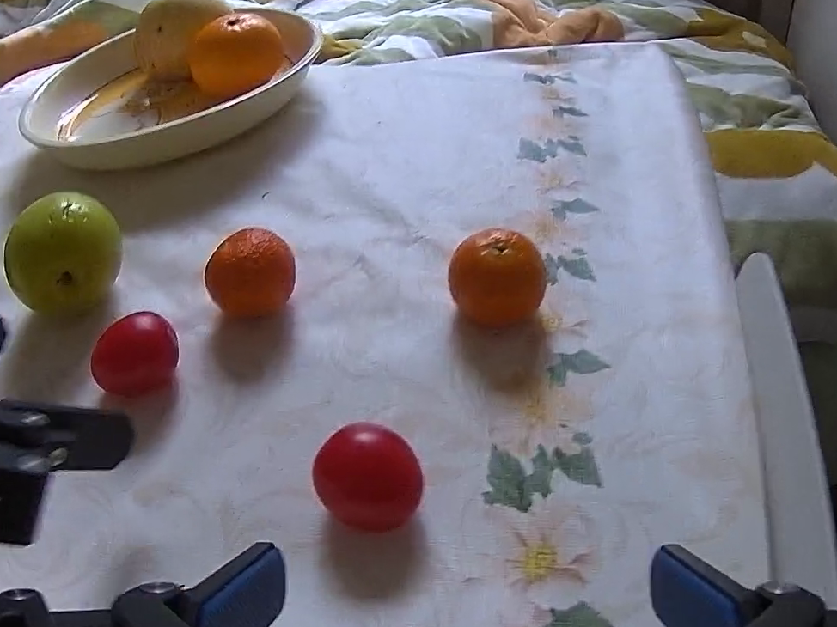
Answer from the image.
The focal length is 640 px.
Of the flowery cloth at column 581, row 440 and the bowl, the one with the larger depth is the bowl.
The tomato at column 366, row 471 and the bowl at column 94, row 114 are 13 inches apart.
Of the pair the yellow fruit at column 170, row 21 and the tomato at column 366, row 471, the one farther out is the yellow fruit.
